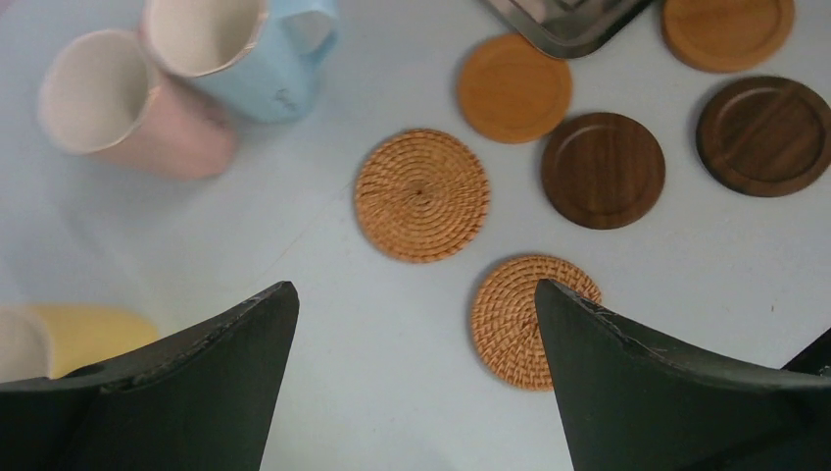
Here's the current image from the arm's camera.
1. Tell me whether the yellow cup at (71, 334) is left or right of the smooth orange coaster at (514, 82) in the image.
left
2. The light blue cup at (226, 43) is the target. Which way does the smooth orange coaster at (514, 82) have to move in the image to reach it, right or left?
left
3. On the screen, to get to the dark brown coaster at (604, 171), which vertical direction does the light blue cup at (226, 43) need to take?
down
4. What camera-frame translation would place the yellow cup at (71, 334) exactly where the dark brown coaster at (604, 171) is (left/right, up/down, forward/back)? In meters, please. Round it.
right by 0.37 / up by 0.11 / forward by 0.04
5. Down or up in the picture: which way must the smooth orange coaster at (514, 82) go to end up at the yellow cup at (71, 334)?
down
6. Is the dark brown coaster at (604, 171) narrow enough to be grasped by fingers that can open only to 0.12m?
Yes
